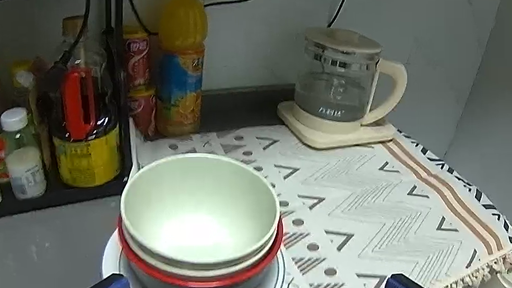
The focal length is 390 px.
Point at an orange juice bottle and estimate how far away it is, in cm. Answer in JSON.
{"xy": [183, 25], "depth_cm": 56.4}
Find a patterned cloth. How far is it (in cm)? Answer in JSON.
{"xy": [368, 214], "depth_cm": 57.9}
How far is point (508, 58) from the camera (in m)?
1.009
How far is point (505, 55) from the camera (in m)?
1.013
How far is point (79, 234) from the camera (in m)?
0.475
